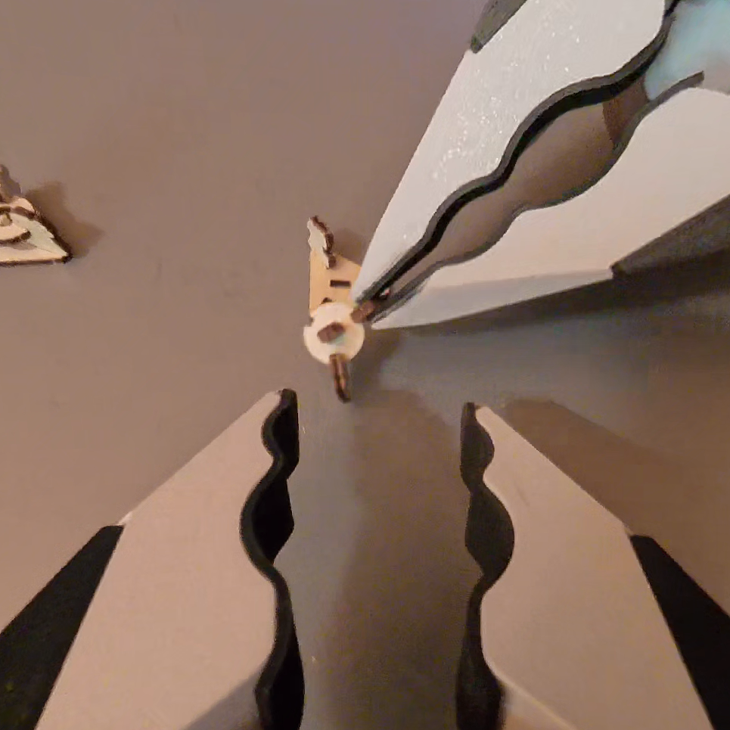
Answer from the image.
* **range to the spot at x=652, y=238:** 5.7 in
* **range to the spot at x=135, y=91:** 9.8 in
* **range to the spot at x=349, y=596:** 6.3 in
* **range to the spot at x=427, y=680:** 5.9 in
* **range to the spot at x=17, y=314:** 7.7 in
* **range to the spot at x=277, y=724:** 2.7 in
